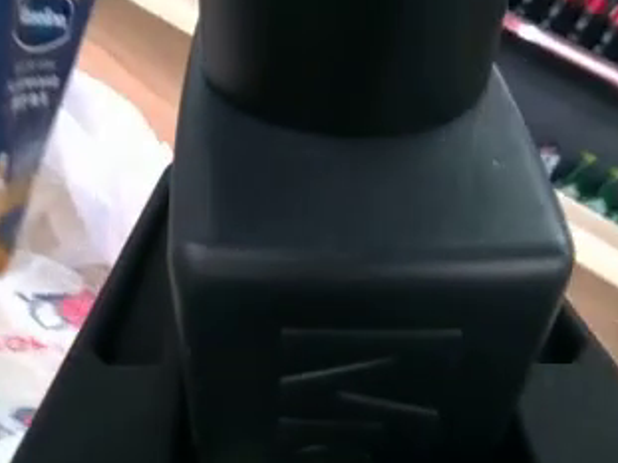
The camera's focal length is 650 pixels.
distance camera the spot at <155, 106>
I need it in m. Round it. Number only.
0.57
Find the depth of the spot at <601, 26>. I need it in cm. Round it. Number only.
162
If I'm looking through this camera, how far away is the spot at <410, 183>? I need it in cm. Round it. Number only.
6
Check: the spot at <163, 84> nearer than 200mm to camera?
No
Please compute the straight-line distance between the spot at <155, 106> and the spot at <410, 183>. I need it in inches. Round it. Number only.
21
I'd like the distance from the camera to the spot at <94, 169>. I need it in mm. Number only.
384
